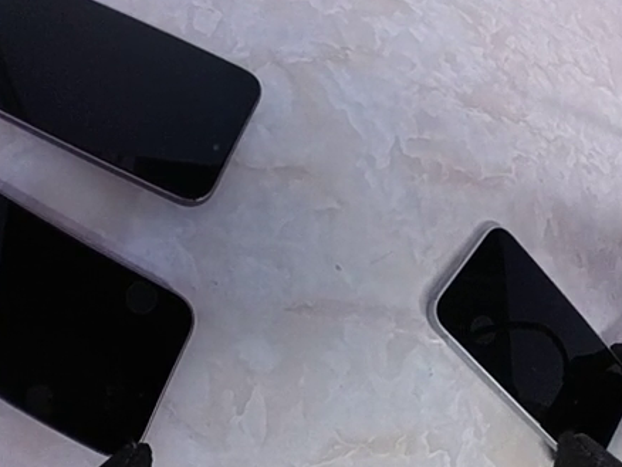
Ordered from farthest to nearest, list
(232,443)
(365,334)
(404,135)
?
1. (404,135)
2. (365,334)
3. (232,443)

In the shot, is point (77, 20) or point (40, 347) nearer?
point (40, 347)

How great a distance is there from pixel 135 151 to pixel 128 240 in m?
0.038

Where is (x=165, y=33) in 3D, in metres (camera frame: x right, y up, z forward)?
(-0.070, 0.094, 0.219)

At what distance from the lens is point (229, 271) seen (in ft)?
0.695

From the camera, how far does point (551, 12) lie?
336mm

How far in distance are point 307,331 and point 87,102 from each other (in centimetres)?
14.0

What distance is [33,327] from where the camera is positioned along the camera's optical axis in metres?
0.173

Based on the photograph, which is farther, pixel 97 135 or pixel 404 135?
pixel 404 135

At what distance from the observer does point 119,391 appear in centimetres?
17.9

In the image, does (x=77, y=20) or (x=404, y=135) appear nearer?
(x=77, y=20)

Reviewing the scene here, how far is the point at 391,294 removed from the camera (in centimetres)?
23.4

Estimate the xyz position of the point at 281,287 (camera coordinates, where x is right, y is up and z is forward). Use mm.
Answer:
(-13, -23, 218)

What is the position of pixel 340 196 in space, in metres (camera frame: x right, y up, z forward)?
(0.014, 0.017, 0.237)

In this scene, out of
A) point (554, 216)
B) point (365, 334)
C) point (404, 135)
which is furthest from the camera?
point (554, 216)

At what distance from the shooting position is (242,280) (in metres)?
0.213

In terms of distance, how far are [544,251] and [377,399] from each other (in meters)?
0.137

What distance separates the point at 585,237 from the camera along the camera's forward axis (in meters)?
0.289

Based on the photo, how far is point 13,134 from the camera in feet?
0.630

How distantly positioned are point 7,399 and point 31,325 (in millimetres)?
31

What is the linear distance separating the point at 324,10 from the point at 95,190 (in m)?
0.156

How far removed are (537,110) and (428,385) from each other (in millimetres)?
193

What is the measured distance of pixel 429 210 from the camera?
9.93 inches
